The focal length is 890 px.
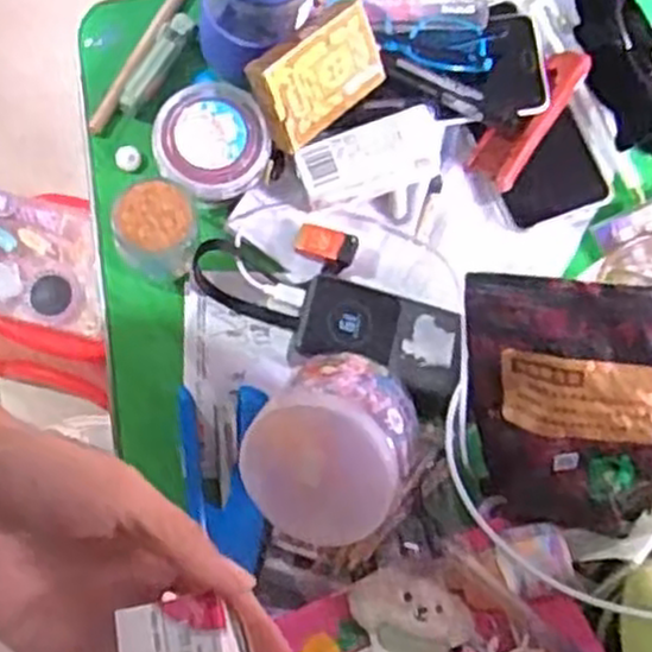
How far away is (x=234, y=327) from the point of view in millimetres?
576

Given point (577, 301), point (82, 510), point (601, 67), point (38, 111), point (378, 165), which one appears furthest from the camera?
point (38, 111)

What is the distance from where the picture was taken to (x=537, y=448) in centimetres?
51.6

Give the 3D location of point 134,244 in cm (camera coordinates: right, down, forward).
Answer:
(-11.2, -4.8, 51.3)

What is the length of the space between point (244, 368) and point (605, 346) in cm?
21.5

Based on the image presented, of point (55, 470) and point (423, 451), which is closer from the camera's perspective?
point (55, 470)

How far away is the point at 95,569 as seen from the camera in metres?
0.341

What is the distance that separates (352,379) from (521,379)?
0.092m

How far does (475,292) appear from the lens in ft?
1.644

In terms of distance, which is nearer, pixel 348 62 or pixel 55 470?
pixel 55 470

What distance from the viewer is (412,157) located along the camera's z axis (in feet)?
1.838

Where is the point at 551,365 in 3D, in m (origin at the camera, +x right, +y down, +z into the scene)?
(0.119, 0.019, 0.495)

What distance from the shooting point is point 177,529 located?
12.62 inches

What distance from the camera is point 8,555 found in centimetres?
33.0

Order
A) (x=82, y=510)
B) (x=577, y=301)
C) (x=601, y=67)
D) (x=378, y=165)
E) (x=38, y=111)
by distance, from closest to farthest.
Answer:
1. (x=82, y=510)
2. (x=577, y=301)
3. (x=378, y=165)
4. (x=601, y=67)
5. (x=38, y=111)

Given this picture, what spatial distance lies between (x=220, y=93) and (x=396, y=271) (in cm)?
16.7

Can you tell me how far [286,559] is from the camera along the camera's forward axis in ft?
1.775

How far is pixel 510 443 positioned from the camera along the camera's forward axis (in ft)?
1.745

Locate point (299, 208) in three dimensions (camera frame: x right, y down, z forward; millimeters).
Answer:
(-18, -79, 596)

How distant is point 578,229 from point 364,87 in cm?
17.8

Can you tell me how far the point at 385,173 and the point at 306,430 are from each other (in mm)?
184

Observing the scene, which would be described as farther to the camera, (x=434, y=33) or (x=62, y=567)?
(x=434, y=33)

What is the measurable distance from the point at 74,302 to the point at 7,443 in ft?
2.364
